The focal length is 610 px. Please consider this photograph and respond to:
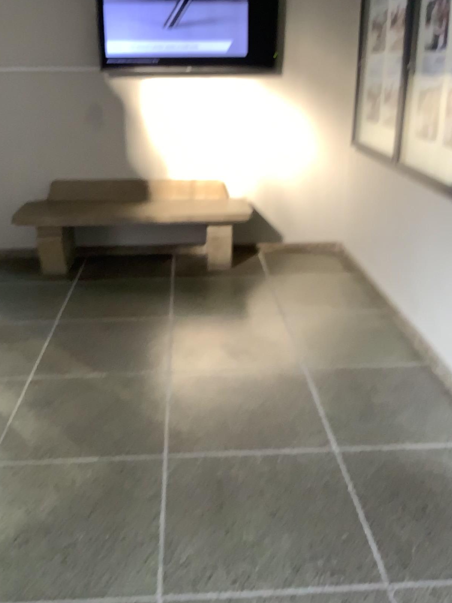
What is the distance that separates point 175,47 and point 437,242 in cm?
239

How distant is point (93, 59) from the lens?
4.32m

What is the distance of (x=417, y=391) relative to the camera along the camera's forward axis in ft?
9.55

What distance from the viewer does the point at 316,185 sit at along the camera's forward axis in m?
4.77

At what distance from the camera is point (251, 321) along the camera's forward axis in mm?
3674

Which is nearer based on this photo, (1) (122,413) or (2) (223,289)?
(1) (122,413)

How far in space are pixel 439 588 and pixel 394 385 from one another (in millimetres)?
1196

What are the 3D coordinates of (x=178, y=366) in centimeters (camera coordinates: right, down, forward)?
(-25, 33, 316)

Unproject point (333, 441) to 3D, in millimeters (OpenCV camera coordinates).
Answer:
(445, 583, 2545)

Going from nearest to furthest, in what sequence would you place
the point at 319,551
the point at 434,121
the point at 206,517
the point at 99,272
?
the point at 319,551 → the point at 206,517 → the point at 434,121 → the point at 99,272

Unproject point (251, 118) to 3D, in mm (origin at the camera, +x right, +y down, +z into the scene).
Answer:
(193, -1389, 4550)

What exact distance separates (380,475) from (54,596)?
4.07ft

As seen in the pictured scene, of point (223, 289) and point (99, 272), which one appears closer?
point (223, 289)

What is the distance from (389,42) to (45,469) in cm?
294

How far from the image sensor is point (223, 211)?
173 inches

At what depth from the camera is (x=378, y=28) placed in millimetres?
3711

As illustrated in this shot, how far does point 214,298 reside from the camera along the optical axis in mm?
3999

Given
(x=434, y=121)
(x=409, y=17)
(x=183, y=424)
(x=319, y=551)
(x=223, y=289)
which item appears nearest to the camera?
(x=319, y=551)

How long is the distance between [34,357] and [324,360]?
5.06 ft

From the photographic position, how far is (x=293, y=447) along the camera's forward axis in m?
2.51

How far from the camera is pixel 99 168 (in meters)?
4.61

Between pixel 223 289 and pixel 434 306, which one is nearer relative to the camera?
pixel 434 306

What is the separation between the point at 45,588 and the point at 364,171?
10.8ft
